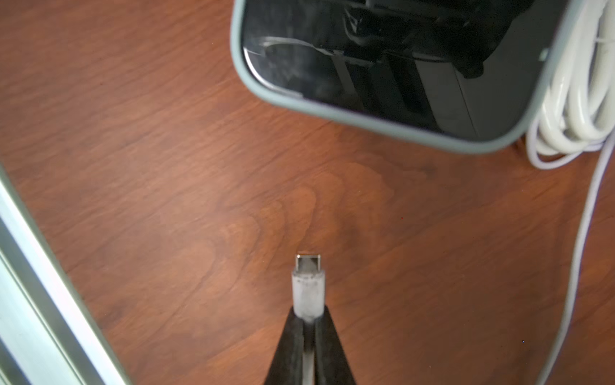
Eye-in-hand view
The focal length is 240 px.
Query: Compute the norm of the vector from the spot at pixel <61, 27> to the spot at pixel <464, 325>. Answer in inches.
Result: 10.9 in.
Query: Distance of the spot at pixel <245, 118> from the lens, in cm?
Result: 13.1 cm.
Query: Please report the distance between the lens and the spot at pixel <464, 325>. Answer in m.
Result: 0.162 m.
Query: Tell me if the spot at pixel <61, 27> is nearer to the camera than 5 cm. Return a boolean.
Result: False
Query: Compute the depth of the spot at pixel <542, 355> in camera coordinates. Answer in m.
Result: 0.172 m.
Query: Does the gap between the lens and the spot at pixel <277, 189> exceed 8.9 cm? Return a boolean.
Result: True
